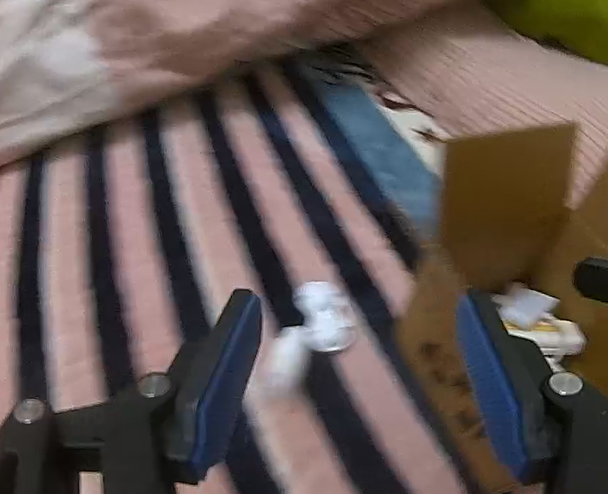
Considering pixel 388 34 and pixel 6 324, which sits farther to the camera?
pixel 388 34

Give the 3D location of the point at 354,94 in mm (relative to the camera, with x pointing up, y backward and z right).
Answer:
(199, -560, 65)

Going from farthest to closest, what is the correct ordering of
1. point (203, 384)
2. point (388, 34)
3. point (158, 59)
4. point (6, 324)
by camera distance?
1. point (388, 34)
2. point (158, 59)
3. point (6, 324)
4. point (203, 384)

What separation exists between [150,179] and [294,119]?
0.617ft

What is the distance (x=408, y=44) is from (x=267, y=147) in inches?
10.26

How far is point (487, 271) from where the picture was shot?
31.6 cm

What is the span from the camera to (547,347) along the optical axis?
29.7 cm

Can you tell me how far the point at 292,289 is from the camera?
0.362 metres

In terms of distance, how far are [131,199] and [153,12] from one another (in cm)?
20.0

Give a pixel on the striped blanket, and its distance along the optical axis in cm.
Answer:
(128, 272), 35.1 cm

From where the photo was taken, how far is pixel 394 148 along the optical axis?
0.494 meters

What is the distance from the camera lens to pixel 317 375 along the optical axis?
0.316m

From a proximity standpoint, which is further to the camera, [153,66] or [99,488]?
[153,66]

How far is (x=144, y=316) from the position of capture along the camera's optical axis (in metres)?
0.328

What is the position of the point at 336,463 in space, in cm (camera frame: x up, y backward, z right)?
(-14.5, -27.3, 1.7)

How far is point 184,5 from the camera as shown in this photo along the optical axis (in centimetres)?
42.5

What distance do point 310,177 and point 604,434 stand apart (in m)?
0.405

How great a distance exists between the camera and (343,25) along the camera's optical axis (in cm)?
53.4
